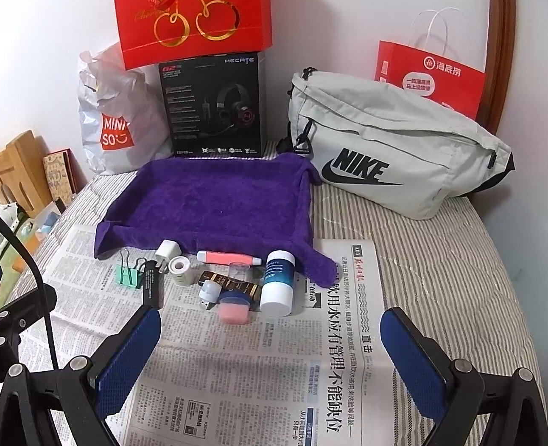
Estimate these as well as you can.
At what distance from the camera does the spot at (474,101) appear? Answer in centimeters. 39.2
From the camera's point of view, is the spot at (203,16) or the spot at (286,418) farther away? spot at (203,16)
What depth does the camera see the spot at (349,61) at? Answer in centimeters. 48.4
